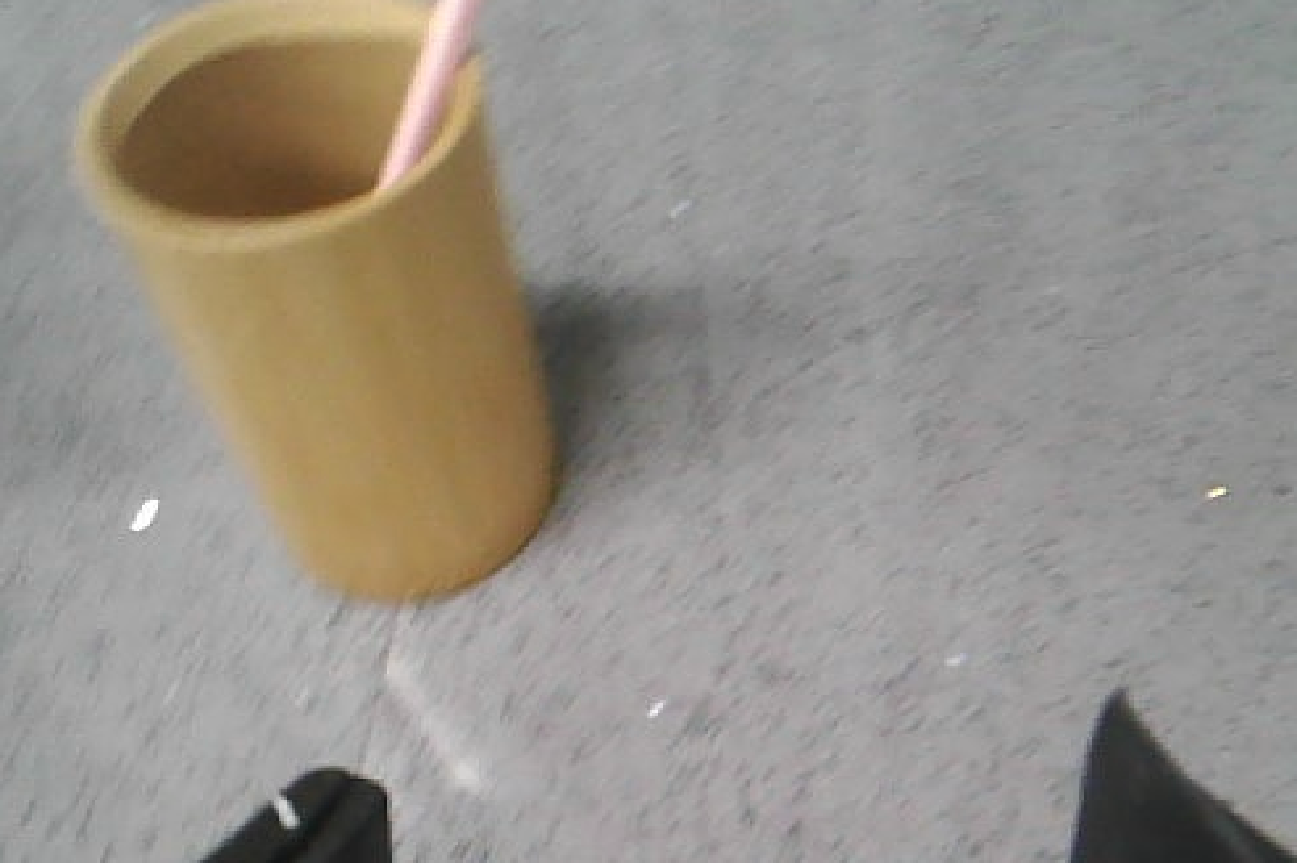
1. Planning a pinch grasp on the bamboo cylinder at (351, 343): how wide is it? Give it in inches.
3.0 inches.
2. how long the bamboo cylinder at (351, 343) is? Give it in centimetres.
14.9 centimetres.
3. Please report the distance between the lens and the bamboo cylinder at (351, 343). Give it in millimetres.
269 millimetres.
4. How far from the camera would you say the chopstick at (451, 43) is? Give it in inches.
10.3 inches.
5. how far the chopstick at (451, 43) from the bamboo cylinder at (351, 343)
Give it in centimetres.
6.4 centimetres.
